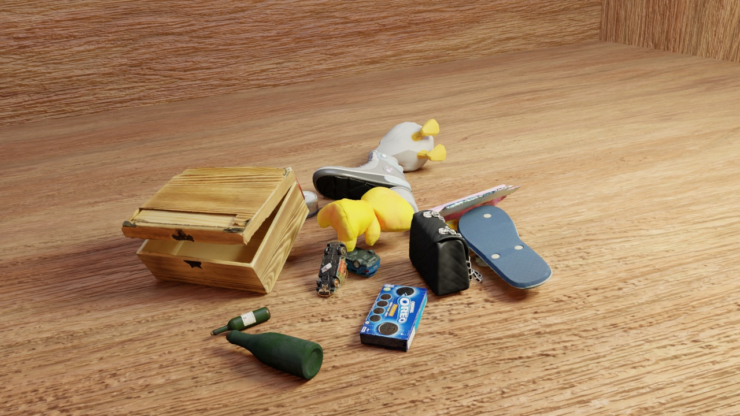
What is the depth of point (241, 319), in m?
0.918
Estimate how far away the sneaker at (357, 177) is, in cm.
129.5
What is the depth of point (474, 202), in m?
1.154
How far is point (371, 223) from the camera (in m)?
1.055
